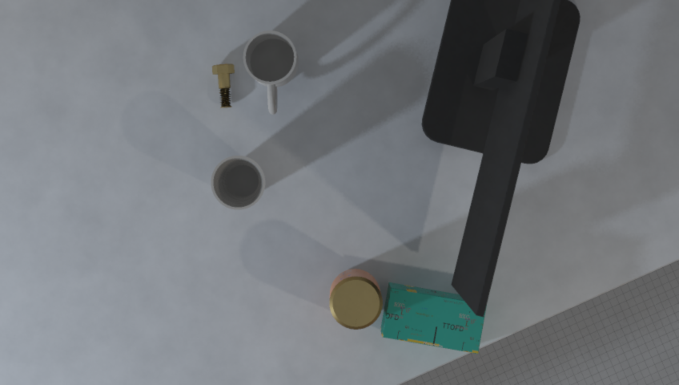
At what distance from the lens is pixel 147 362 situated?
1998mm

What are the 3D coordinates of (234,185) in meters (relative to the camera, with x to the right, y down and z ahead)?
(-0.138, -0.009, 1.987)

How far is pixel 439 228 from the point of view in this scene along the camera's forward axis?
199.3 cm

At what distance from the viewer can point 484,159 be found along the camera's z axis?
6.136 feet

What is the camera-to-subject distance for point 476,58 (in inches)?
77.79

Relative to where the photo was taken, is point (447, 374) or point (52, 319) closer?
point (52, 319)

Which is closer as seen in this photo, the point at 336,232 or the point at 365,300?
the point at 365,300

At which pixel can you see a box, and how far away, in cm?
(431, 318), 191.7 cm

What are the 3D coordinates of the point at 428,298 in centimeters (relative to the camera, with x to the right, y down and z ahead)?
(11.3, 13.4, 191.6)

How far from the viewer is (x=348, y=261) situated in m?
1.994

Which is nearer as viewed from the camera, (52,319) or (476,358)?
(52,319)

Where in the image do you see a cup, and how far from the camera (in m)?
[238, 182], 1.986 m

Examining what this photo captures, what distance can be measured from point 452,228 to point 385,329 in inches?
6.78

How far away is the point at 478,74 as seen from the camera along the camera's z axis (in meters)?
1.939

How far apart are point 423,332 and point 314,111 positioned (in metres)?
0.323

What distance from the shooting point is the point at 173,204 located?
1.991 meters

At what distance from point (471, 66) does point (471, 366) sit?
0.850 meters

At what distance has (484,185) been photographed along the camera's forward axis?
1804 millimetres

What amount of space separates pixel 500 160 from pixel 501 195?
9.8 cm
